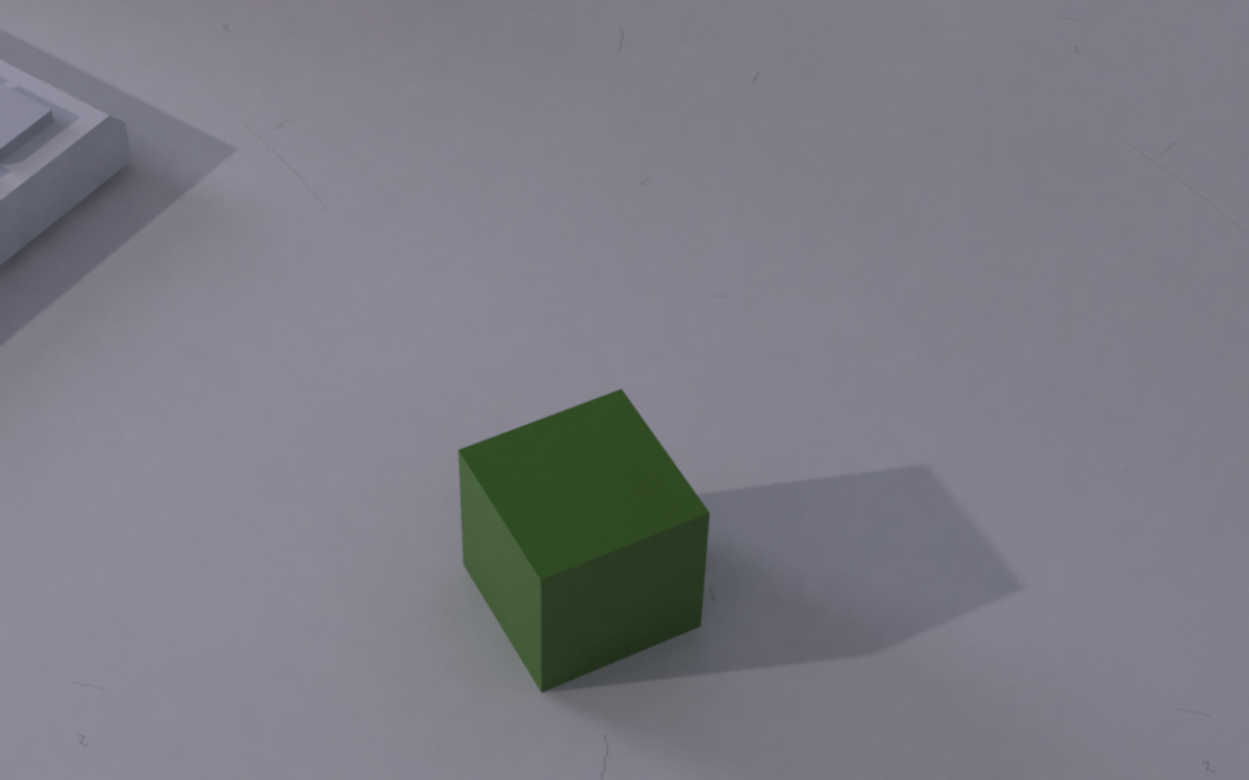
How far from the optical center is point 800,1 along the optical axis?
0.512 metres

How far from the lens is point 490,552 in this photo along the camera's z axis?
15.20 inches

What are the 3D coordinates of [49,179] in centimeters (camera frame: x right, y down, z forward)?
(-11.0, -4.0, 45.0)

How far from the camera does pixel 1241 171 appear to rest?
0.478 m

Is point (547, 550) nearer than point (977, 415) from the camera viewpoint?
Yes

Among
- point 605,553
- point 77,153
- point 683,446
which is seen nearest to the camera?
point 605,553

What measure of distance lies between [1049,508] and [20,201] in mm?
200

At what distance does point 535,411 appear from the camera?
429mm

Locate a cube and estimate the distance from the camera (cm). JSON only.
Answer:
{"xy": [583, 538], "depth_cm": 37.1}

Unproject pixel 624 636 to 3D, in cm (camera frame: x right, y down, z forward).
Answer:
(0.0, 4.0, 38.7)

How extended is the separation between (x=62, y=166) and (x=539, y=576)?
0.483ft

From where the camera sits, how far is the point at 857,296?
0.451 meters

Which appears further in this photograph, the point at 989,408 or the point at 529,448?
the point at 989,408

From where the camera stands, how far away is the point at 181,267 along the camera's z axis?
45.2 cm

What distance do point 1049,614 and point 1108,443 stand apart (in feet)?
0.138

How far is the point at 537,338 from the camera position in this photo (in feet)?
1.449

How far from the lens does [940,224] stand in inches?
18.31

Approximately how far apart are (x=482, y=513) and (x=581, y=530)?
19 mm
